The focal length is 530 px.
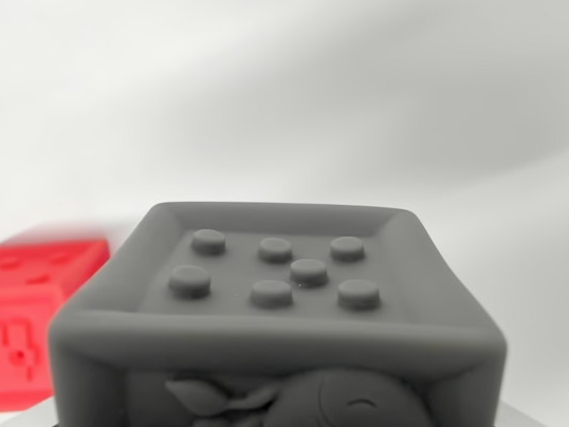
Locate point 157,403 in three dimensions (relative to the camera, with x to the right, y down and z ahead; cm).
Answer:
(-1.7, 2.5, 7.2)

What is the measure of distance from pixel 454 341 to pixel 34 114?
218 mm

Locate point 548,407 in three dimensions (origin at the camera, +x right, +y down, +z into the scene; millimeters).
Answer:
(134, 99, 272)

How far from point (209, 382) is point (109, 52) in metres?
0.190

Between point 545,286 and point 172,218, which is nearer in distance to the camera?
point 172,218

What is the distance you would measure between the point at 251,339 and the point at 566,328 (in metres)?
0.241

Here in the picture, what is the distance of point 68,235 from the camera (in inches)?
9.83

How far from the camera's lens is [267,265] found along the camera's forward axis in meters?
0.087

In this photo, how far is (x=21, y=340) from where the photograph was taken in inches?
8.39

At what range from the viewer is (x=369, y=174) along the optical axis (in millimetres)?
239

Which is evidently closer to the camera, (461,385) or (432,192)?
(461,385)

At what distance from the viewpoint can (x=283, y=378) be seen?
0.230ft

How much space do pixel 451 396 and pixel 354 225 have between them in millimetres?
39

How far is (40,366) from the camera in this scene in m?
0.217

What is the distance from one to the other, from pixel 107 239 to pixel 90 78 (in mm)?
72

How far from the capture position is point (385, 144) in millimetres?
235

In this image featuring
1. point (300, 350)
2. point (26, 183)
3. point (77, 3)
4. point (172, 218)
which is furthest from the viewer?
point (26, 183)

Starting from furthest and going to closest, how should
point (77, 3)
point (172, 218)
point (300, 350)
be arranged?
point (77, 3) → point (172, 218) → point (300, 350)

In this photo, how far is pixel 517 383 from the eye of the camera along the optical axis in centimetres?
26.8

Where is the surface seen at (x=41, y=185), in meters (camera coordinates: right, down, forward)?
(-0.109, -0.013, 0.243)

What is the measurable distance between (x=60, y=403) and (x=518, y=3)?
0.221 metres

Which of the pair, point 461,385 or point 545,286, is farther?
point 545,286

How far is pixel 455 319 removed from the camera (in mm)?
72
